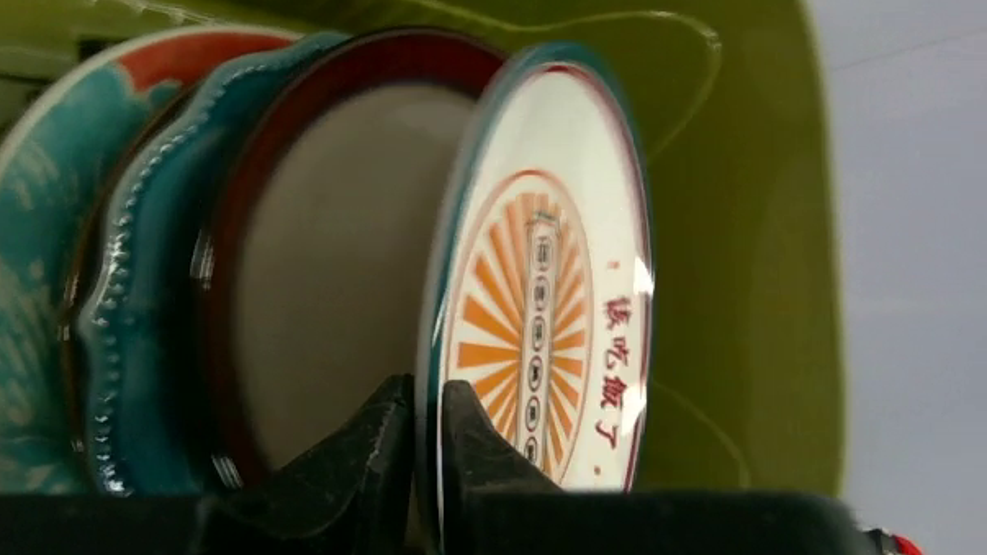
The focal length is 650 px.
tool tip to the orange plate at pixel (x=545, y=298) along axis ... 5.5 cm.
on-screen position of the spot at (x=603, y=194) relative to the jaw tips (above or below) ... Above.
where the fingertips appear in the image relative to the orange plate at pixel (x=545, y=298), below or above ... Below.
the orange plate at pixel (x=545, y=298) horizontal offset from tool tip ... 3.5 cm right.
